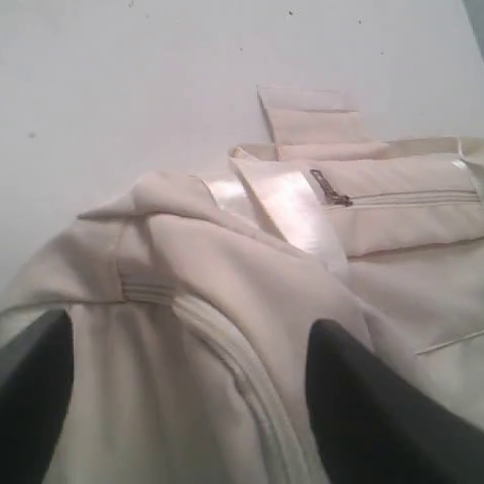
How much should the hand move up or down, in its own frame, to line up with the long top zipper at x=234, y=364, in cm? 2.9 down
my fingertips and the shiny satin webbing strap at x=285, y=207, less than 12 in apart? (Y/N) Y
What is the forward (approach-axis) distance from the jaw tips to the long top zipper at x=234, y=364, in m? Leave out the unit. 0.034
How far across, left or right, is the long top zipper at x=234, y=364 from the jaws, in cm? 1.4 to the right
